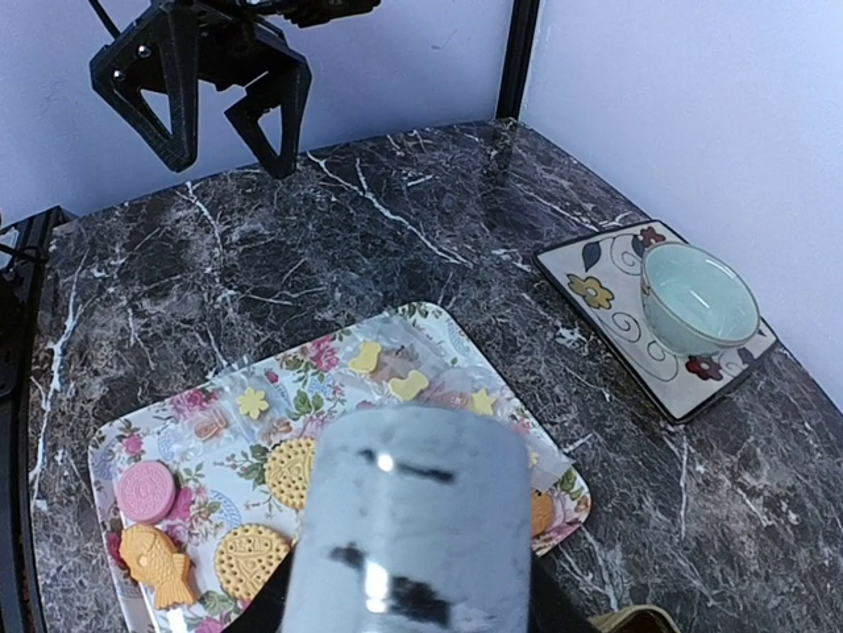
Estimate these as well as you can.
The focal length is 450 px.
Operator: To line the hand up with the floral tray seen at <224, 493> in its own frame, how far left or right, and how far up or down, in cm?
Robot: Left by 12.1 cm and down by 12.8 cm.
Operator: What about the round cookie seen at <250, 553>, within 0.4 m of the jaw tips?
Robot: Yep.
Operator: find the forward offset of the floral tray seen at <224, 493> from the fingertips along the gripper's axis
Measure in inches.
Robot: Approximately 4.9 in.
